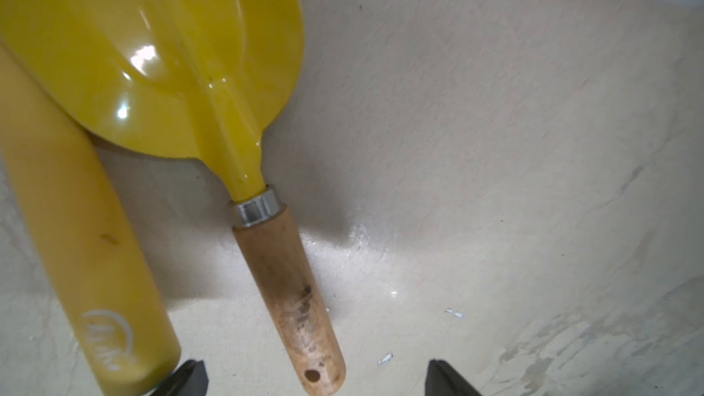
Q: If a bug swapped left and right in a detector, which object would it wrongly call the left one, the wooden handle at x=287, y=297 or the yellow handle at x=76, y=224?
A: the wooden handle
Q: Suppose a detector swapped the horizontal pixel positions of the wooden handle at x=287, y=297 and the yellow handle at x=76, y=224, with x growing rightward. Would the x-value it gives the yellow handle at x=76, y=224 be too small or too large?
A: too large
